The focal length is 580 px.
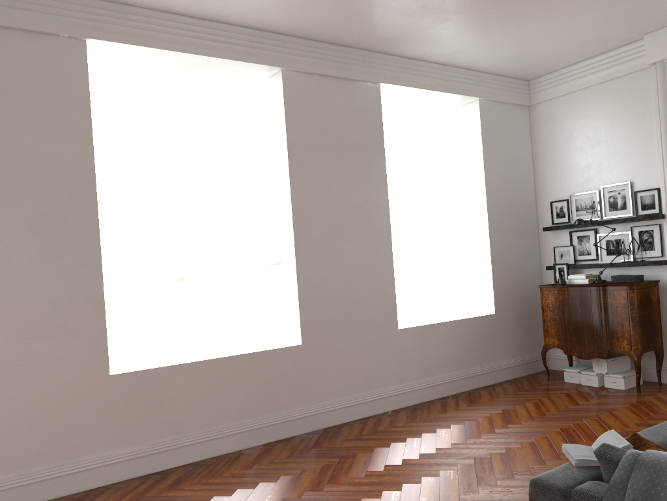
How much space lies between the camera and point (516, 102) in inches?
308

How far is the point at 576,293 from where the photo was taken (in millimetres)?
6817

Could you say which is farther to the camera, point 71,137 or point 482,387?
point 482,387

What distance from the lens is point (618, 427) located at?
17.0 ft

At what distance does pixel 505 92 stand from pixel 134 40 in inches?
191

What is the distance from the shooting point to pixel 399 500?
13.0 ft

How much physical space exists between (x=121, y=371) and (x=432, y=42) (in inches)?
182

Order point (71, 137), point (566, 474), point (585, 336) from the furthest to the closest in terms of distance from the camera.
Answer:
point (585, 336) > point (71, 137) > point (566, 474)

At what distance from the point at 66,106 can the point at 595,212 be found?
608cm

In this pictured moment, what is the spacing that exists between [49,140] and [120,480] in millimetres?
2810

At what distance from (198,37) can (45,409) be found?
136 inches

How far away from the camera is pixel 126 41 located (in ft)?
16.2

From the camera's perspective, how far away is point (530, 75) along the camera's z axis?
305 inches

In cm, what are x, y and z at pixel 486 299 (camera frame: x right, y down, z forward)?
(200, 47, 755)

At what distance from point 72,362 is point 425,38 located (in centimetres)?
469

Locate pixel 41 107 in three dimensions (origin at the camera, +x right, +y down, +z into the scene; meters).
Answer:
(-2.31, -1.23, 4.57)

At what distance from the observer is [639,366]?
20.7ft

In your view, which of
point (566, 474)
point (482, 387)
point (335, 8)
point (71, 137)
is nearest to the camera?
point (566, 474)

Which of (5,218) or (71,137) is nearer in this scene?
(5,218)

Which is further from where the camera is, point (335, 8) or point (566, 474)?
point (335, 8)

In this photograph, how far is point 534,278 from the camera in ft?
26.0

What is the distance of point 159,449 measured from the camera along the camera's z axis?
16.2ft

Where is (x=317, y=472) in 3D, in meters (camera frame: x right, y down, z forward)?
(-0.13, 1.67, 4.62)
